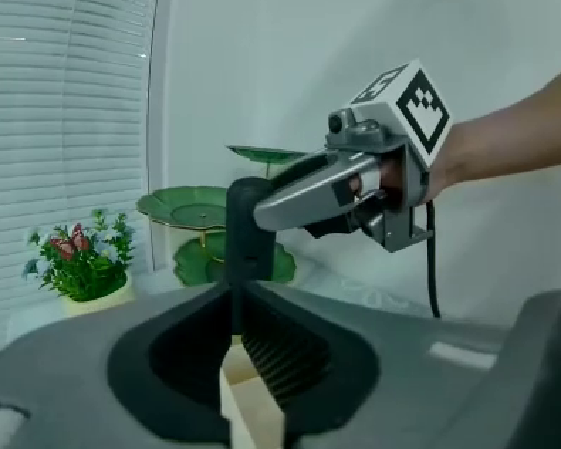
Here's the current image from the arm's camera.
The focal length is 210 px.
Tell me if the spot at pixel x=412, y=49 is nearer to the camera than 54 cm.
yep
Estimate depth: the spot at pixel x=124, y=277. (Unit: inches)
about 10.9 in
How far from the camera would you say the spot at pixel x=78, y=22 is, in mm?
about 152 mm
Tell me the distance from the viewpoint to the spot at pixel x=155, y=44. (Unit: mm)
about 263 mm
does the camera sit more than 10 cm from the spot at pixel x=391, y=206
yep
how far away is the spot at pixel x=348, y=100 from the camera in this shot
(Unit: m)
about 0.399 m
